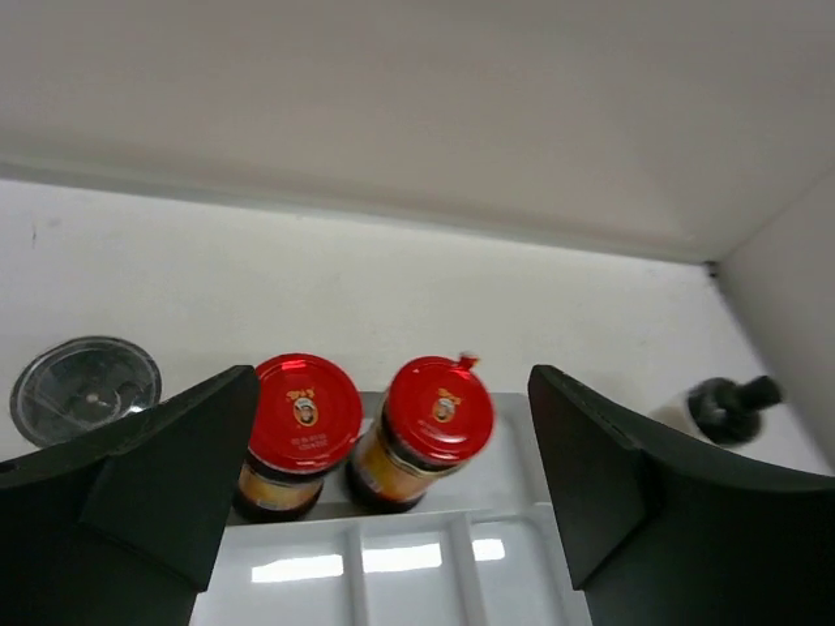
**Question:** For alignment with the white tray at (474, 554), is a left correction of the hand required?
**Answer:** No.

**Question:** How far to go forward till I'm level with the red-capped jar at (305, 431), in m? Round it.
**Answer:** 0.04 meters.

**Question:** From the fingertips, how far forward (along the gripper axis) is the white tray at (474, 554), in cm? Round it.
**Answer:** 2 centimeters.

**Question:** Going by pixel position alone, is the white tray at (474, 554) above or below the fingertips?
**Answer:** Below.

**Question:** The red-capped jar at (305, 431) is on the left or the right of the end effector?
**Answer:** Left.

